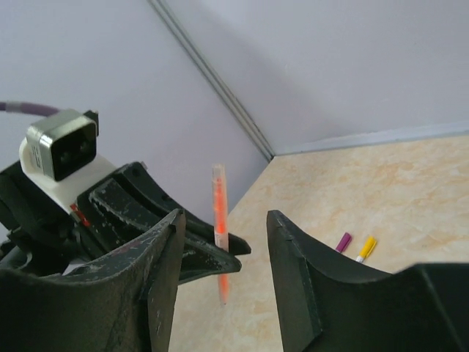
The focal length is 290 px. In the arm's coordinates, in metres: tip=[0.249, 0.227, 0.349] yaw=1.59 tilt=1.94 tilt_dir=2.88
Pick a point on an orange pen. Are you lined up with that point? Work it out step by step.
Orange pen: at (218, 179)
Where the gripper would land, going straight down: below the image
Error right in the image ≈ -0.004 m
Error up in the image ≈ 0.044 m
Image right, in the arm's axes = (cos(yaw), sin(yaw)) = (cos(1.59), sin(1.59)) = (-0.019, 1.000)
Image up, in the arm's axes = (-sin(yaw), cos(yaw)) = (-1.000, -0.019)
Move = error right · image right + error up · image up = -0.004 · (-0.019, 1.000) + 0.044 · (-1.000, -0.019) = (-0.044, -0.005) m
Goal = tip + move = (0.249, 0.227) + (-0.044, -0.005) = (0.205, 0.222) m
Distance to move = √((-0.044)² + (-0.005)²) = 0.044 m
Lined up (within 0.02 m)? 0.044 ≥ 0.02, so no
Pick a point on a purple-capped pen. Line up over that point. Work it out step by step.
Purple-capped pen: at (346, 240)
Where the gripper would land, going straight down: below the image
Error right in the image ≈ 0.038 m
Error up in the image ≈ 0.297 m
Image right, in the arm's axes = (cos(yaw), sin(yaw)) = (cos(1.59), sin(1.59)) = (-0.019, 1.000)
Image up, in the arm's axes = (-sin(yaw), cos(yaw)) = (-1.000, -0.019)
Move = error right · image right + error up · image up = 0.038 · (-0.019, 1.000) + 0.297 · (-1.000, -0.019) = (-0.298, 0.032) m
Goal = tip + move = (0.249, 0.227) + (-0.298, 0.032) = (-0.049, 0.259) m
Distance to move = √((-0.298)² + 0.032²) = 0.300 m
Already lined up (within 0.02 m)? 0.300 ≥ 0.02, so no
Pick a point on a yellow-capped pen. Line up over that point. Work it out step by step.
Yellow-capped pen: at (367, 249)
Where the gripper would land, going straight down: below the image
Error right in the image ≈ 0.059 m
Error up in the image ≈ 0.257 m
Image right, in the arm's axes = (cos(yaw), sin(yaw)) = (cos(1.59), sin(1.59)) = (-0.019, 1.000)
Image up, in the arm's axes = (-sin(yaw), cos(yaw)) = (-1.000, -0.019)
Move = error right · image right + error up · image up = 0.059 · (-0.019, 1.000) + 0.257 · (-1.000, -0.019) = (-0.258, 0.054) m
Goal = tip + move = (0.249, 0.227) + (-0.258, 0.054) = (-0.009, 0.281) m
Distance to move = √((-0.258)² + 0.054²) = 0.264 m
Already lined up (within 0.02 m)? 0.264 ≥ 0.02, so no
